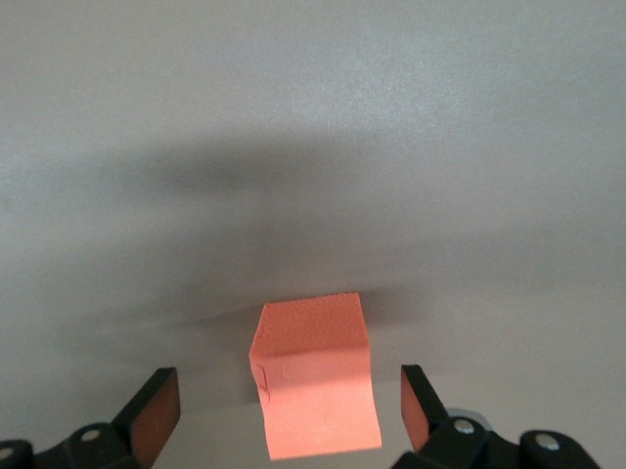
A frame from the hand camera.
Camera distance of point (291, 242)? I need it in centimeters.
Around 22.4cm.
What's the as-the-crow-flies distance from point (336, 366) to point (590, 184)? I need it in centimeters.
Around 17.7cm, point to point.
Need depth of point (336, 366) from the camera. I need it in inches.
About 6.9in from the camera.
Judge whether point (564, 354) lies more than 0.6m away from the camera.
no
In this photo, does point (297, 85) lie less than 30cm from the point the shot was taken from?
yes
